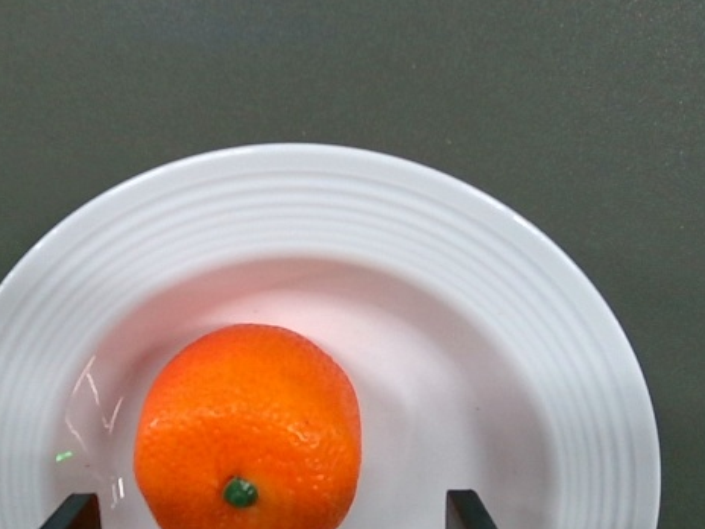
Give an estimate of the distance between the spot at pixel (128, 19) and the plate at (310, 210). (Unit: millimetres)

86 millimetres.

Where in the image do you see the orange, and how far from the camera (in millimetres)?

(249, 446), 138 millimetres

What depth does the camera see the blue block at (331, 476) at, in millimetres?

I can't spot any blue block.

